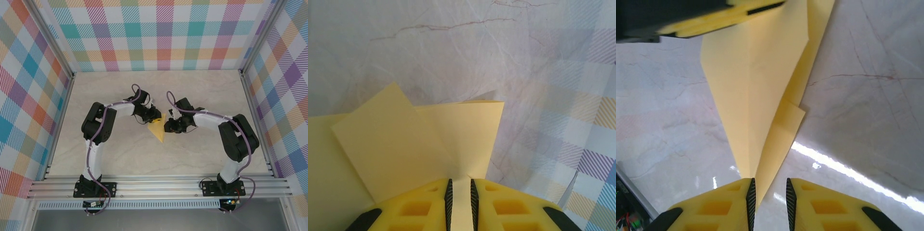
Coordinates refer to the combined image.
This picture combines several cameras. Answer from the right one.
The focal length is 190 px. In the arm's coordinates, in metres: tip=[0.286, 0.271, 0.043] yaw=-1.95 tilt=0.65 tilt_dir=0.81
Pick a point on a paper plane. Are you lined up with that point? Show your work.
Paper plane: at (755, 81)
Spot straight below the gripper: (801, 161)
Error right in the picture: about -0.035 m
Error up in the picture: about 0.050 m
Picture right, in the arm's axes = (cos(yaw), sin(yaw)) = (cos(-1.95), sin(-1.95)) = (-0.370, -0.929)
Picture up, in the arm's axes = (-sin(yaw), cos(yaw)) = (0.929, -0.370)
Move = error right * picture right + error up * picture up = -0.035 * (-0.370, -0.929) + 0.050 * (0.929, -0.370) = (0.059, 0.014) m
Goal = tip + move = (0.286, 0.271) + (0.059, 0.014) = (0.345, 0.285) m
Length of the move = sqrt(0.059^2 + 0.014^2) = 0.061 m
Lined up (within 0.02 m)? 0.061 >= 0.02, so no
